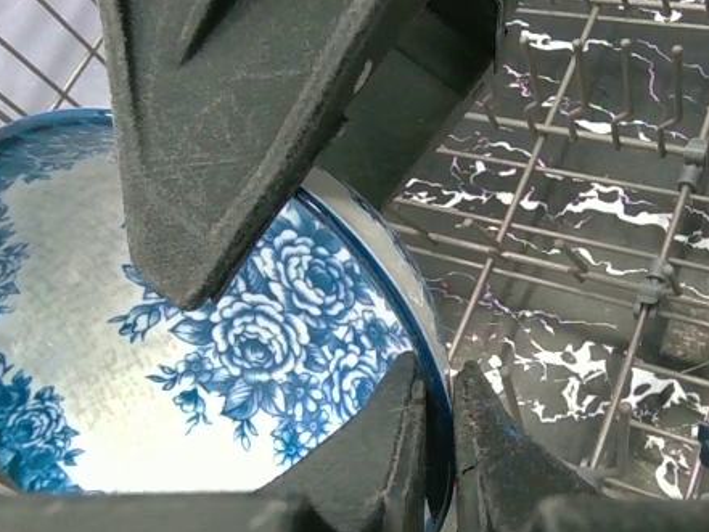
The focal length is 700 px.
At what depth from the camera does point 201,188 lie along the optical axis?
0.105 m

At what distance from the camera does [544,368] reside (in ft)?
1.228

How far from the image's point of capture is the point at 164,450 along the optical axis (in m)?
0.192

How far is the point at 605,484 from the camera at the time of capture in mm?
333

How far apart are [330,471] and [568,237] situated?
0.347 m

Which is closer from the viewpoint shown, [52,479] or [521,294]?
[52,479]

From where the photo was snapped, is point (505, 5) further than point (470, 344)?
No

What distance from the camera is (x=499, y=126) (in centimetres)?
46.2

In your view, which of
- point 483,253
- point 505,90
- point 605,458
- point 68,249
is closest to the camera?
point 68,249

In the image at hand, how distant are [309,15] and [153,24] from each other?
0.024 meters

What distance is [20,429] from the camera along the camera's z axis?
0.180 metres

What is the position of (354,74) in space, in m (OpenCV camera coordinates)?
(0.001, -0.027, 0.102)

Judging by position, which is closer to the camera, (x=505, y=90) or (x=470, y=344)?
(x=470, y=344)

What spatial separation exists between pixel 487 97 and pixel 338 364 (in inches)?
13.71

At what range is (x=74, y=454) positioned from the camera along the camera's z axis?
18.6 cm

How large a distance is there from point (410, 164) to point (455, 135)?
307 millimetres

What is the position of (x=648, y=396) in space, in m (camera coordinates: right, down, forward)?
(0.154, 0.068, 0.345)

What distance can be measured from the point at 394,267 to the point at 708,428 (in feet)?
0.531

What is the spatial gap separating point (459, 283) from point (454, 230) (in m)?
0.039

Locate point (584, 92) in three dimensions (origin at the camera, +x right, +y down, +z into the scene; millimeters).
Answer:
(151, -113, 439)

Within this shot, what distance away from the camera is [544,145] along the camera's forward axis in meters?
0.443

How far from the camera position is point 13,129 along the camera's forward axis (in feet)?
0.465

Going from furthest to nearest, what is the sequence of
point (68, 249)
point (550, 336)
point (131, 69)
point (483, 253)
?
point (483, 253)
point (550, 336)
point (68, 249)
point (131, 69)
